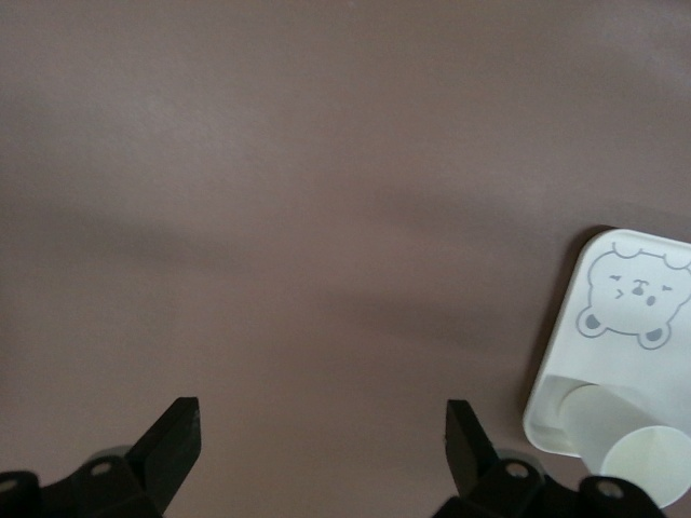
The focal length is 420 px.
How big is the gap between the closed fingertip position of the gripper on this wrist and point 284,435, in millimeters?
261

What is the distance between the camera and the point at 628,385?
401 mm

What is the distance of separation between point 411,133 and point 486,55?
8.4 centimetres

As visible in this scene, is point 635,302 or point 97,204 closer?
point 97,204

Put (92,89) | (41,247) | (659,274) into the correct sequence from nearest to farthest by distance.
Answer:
(92,89) → (41,247) → (659,274)

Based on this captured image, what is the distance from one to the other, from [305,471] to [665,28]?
0.498 metres

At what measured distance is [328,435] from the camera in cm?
40.1

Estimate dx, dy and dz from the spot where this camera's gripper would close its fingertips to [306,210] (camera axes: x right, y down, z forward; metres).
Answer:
(-0.026, -0.107, 0.191)

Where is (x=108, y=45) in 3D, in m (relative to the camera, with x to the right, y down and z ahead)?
(-0.186, -0.169, 0.321)

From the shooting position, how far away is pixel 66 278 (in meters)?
0.359

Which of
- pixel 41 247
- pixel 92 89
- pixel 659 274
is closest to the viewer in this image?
pixel 92 89

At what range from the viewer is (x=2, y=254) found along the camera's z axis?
0.353 metres

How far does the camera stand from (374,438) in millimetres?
404

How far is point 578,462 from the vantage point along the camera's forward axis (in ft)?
1.372

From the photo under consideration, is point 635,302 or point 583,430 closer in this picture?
point 583,430

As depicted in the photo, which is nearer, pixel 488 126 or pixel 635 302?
pixel 488 126

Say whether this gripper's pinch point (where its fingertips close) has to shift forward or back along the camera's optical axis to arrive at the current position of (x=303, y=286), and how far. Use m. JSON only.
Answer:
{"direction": "forward", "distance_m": 0.205}

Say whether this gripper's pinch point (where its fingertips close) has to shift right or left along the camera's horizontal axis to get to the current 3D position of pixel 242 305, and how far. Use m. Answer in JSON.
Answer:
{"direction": "left", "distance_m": 0.084}

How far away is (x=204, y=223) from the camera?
35.4 centimetres

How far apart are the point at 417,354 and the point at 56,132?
1.173 ft

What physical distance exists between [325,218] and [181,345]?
0.174m

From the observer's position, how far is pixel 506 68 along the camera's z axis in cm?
33.7

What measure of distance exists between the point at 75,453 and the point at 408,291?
1.153 feet

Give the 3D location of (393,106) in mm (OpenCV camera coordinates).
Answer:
(36, -128, 339)

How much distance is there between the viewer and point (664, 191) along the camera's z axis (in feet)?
1.192

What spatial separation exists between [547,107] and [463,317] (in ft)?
0.631

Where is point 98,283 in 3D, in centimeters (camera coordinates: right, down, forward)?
(-21.7, 1.7, 36.1)
